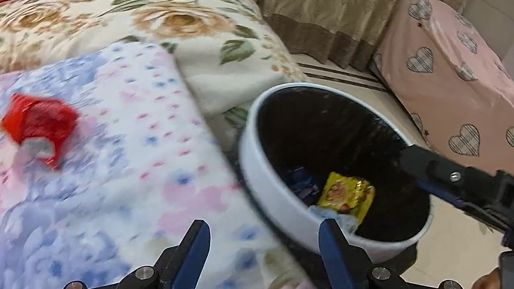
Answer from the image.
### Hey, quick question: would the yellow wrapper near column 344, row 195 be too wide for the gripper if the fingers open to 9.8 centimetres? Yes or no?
No

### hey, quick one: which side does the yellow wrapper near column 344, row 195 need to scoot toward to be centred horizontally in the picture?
left

